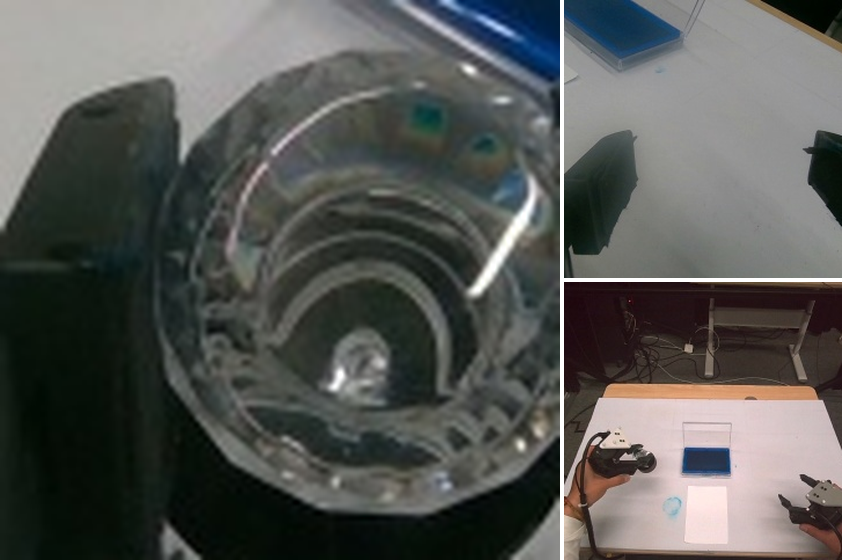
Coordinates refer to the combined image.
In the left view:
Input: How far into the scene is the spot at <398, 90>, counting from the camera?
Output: Around 9.8 centimetres
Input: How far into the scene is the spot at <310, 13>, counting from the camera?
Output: Around 25.4 centimetres
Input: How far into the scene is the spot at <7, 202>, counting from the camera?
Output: Around 24.0 centimetres
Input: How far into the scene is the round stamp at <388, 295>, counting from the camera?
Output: Around 9.7 centimetres
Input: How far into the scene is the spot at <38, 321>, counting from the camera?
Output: Around 8.1 centimetres
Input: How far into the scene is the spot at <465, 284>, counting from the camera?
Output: Around 9.6 centimetres
